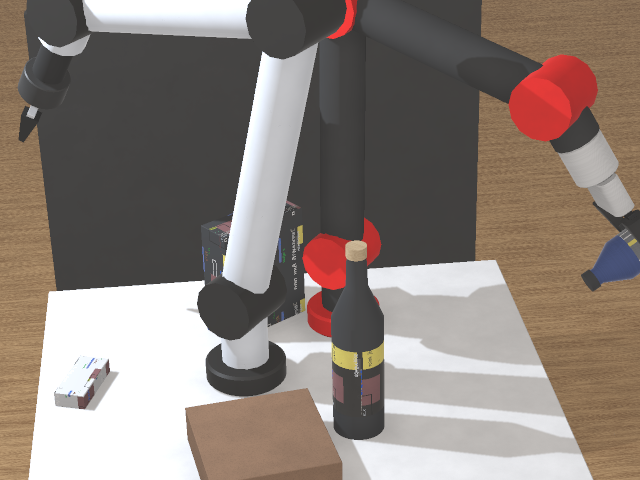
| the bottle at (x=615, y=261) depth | 2.17 metres. |
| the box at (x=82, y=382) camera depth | 2.34 metres. |
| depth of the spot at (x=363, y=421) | 2.21 metres. |
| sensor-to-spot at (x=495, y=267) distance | 2.69 metres. |
